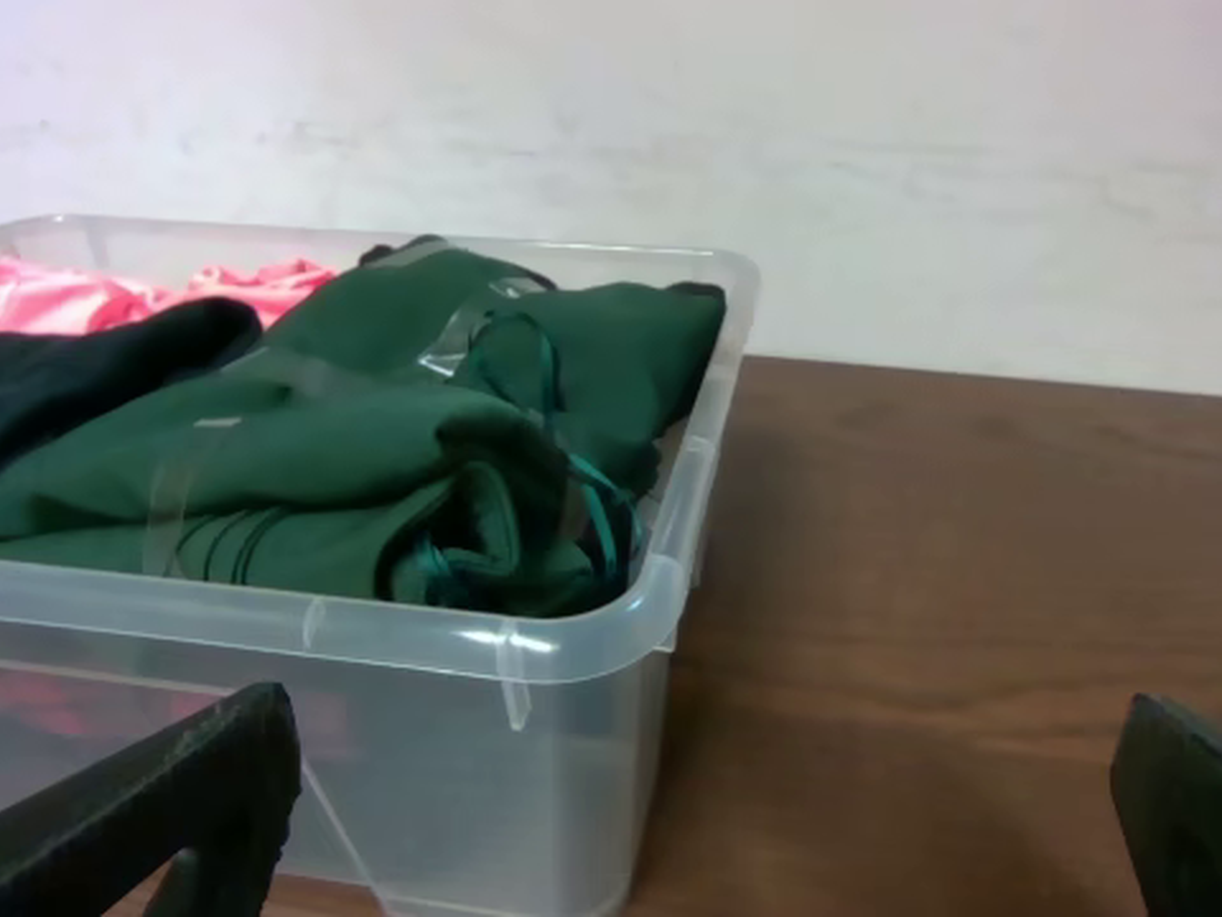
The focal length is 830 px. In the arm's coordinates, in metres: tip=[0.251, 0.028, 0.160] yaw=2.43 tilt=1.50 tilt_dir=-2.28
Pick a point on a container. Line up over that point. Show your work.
Container: pixel (477, 717)
Where the gripper would land: below the picture
Error right in the picture ≈ -0.051 m
Error up in the picture ≈ 0.064 m
Picture right, in the arm's axes = (cos(yaw), sin(yaw)) = (cos(2.43), sin(2.43)) = (-0.757, 0.653)
Picture up, in the arm's axes = (-sin(yaw), cos(yaw)) = (-0.653, -0.757)
Move = error right * picture right + error up * picture up = -0.051 * (-0.757, 0.653) + 0.064 * (-0.653, -0.757) = (-0.003, -0.082) m
New position = tip + move = (0.251, 0.028) + (-0.003, -0.082) = (0.248, -0.054) m
Length of the move = sqrt((-0.003)^2 + (-0.082)^2) = 0.082 m
Lined up before moving (within 0.02 m)? 0.082 >= 0.02, so no
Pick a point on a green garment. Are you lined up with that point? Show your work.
Green garment: pixel (332, 472)
Where the gripper would land: below the picture
Error right in the picture ≈ -0.079 m
Error up in the picture ≈ 0.084 m
Picture right, in the arm's axes = (cos(yaw), sin(yaw)) = (cos(2.43), sin(2.43)) = (-0.757, 0.653)
Picture up, in the arm's axes = (-sin(yaw), cos(yaw)) = (-0.653, -0.757)
Move = error right * picture right + error up * picture up = -0.079 * (-0.757, 0.653) + 0.084 * (-0.653, -0.757) = (0.005, -0.115) m
New position = tip + move = (0.251, 0.028) + (0.005, -0.115) = (0.256, -0.087) m
Length of the move = sqrt(0.005^2 + (-0.115)^2) = 0.115 m
Lined up (within 0.02 m)? 0.115 >= 0.02, so no
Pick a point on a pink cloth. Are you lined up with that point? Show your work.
Pink cloth: pixel (19, 296)
Where the gripper would land: below the picture
Error right in the picture ≈ -0.288 m
Error up in the picture ≈ 0.262 m
Picture right, in the arm's axes = (cos(yaw), sin(yaw)) = (cos(2.43), sin(2.43)) = (-0.757, 0.653)
Picture up, in the arm's axes = (-sin(yaw), cos(yaw)) = (-0.653, -0.757)
Move = error right * picture right + error up * picture up = -0.288 * (-0.757, 0.653) + 0.262 * (-0.653, -0.757) = (0.047, -0.386) m
New position = tip + move = (0.251, 0.028) + (0.047, -0.386) = (0.298, -0.358) m
Length of the move = sqrt(0.047^2 + (-0.386)^2) = 0.389 m
Lined up (within 0.02 m)? 0.389 >= 0.02, so no
